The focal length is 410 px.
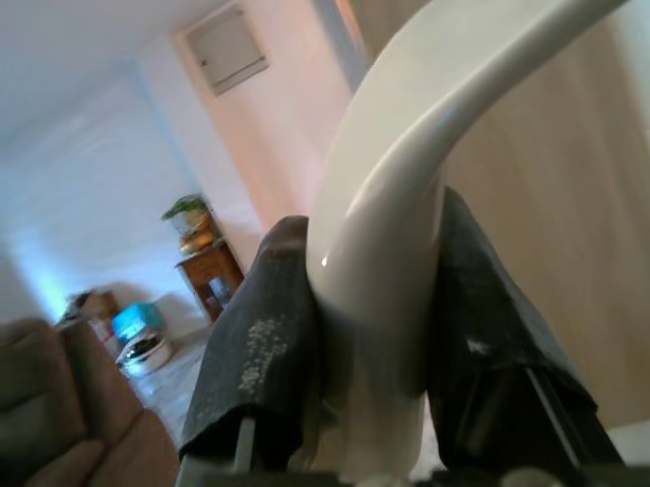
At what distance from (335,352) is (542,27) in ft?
0.199

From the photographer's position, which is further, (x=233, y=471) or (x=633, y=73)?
(x=633, y=73)

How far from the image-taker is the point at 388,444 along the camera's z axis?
7.8 centimetres

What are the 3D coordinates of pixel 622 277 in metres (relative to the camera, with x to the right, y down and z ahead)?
(0.619, 0.082, 0.859)

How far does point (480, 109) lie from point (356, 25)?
862 millimetres

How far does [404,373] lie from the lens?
70mm

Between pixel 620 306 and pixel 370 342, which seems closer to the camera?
pixel 370 342

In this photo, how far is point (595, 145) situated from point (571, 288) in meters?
0.303

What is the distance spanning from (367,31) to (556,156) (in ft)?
1.487

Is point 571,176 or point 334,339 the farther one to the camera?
point 571,176

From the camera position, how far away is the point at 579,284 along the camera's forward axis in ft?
2.884

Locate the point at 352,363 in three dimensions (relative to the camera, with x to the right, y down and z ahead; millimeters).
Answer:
(4, 21, 68)

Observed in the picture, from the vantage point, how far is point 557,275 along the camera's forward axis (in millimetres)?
882

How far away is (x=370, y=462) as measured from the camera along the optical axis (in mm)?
80

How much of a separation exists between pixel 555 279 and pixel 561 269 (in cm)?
2.6

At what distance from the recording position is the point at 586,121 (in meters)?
0.793

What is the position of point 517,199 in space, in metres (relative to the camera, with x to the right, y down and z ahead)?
(0.397, -0.082, 0.853)

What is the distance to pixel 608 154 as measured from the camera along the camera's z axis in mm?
802

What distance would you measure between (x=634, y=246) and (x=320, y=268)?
3.275 ft

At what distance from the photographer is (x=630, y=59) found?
2.461 feet

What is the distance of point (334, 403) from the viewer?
74 mm
